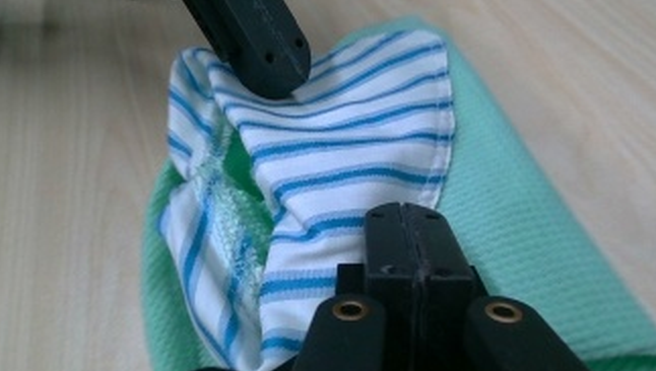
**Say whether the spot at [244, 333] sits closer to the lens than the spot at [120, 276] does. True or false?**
True

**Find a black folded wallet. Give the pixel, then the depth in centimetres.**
No black folded wallet visible

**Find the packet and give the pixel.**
Not in view

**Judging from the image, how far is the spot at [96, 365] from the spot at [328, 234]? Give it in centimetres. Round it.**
Approximately 10 cm

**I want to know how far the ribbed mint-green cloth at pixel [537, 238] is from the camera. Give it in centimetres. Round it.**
Approximately 11 cm

